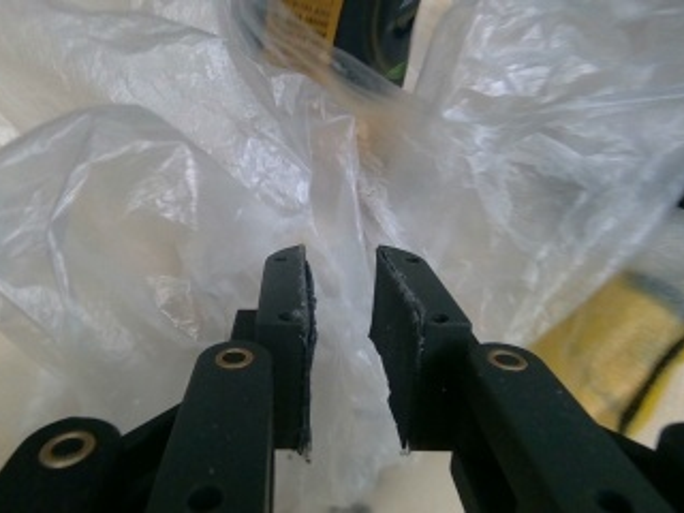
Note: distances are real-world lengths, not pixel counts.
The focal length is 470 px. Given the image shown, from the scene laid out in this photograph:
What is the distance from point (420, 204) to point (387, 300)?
8.3cm

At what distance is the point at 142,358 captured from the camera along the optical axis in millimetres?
131

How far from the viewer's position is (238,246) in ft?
0.508

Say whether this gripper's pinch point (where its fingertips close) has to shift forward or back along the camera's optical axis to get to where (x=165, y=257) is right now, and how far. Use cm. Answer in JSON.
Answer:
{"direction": "forward", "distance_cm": 3.6}

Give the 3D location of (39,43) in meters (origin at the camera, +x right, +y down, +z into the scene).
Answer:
(-0.118, -0.083, 0.170)

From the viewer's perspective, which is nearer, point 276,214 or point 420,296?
point 420,296

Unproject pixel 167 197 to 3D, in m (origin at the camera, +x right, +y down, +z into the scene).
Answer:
(-0.061, -0.021, 0.159)

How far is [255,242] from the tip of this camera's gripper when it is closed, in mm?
53

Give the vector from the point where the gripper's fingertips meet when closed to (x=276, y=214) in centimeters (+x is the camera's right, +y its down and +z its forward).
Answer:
(-2.2, -2.2, 4.5)

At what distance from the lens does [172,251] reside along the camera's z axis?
5.97 inches

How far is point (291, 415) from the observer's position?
78mm

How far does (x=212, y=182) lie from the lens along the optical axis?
161mm

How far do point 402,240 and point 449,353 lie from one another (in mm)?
90

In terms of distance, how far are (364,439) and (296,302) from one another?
0.062 meters

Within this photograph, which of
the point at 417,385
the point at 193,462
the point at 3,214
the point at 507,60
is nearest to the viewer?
the point at 193,462

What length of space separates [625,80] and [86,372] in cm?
24.8

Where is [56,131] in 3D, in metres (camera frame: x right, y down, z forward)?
(-0.105, -0.046, 0.161)

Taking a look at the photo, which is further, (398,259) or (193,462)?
(398,259)

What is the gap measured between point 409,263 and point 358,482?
2.53 inches

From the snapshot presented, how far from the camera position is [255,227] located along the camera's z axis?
15.8cm

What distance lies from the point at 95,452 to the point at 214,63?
0.151m

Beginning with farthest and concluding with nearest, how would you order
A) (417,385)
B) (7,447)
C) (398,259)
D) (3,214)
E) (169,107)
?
1. (169,107)
2. (3,214)
3. (7,447)
4. (398,259)
5. (417,385)

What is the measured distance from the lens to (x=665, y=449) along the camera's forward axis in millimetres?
62

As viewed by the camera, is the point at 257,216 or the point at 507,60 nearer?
the point at 257,216

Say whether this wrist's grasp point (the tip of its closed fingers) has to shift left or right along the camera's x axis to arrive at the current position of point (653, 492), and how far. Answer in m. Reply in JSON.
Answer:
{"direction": "right", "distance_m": 0.033}

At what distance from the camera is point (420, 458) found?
0.432ft

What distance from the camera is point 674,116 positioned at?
214 millimetres
